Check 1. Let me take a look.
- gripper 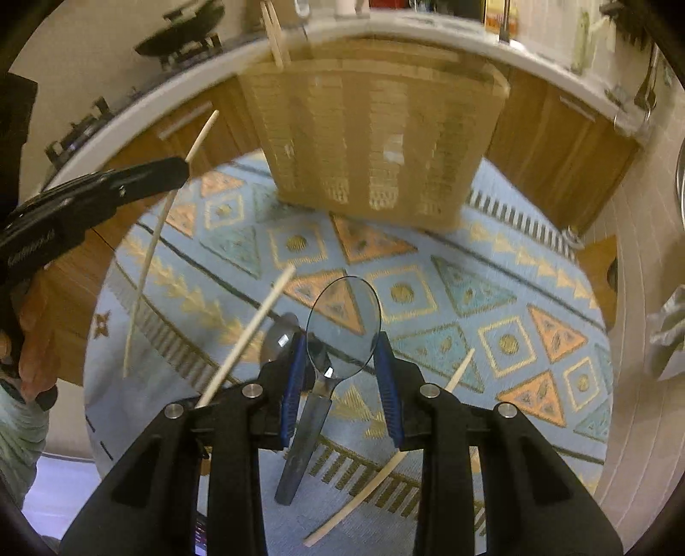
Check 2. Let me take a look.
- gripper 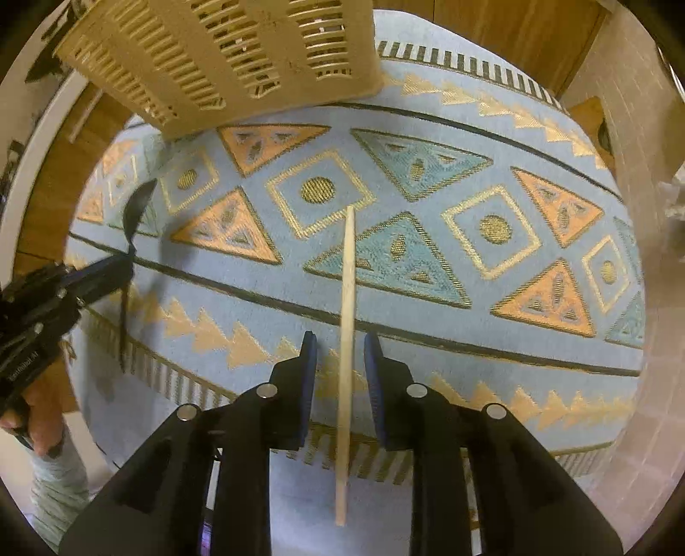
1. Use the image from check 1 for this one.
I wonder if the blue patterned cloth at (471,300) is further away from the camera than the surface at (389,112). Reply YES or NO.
YES
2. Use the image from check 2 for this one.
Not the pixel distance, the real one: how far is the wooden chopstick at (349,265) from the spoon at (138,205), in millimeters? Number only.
122
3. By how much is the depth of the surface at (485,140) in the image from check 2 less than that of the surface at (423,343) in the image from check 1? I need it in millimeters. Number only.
63
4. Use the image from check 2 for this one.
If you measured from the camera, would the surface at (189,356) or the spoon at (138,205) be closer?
spoon at (138,205)
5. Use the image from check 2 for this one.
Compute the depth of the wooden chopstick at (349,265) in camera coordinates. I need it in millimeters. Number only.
136
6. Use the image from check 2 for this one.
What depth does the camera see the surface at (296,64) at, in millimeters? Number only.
113
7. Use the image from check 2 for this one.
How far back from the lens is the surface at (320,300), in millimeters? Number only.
137
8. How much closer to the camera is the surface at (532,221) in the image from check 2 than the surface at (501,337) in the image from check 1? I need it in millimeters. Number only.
66
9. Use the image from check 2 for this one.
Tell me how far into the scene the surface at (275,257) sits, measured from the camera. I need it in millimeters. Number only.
142
